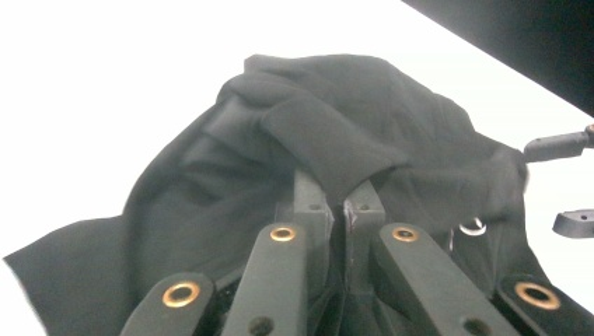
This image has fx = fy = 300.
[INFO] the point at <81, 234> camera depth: 13 cm.
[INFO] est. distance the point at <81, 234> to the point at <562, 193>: 37 cm.
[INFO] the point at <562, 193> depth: 28 cm.
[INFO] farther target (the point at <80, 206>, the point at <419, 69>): The point at <419, 69>.
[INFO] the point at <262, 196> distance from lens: 16 cm.
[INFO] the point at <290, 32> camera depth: 32 cm.
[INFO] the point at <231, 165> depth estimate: 16 cm.
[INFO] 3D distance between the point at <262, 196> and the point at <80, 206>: 10 cm.
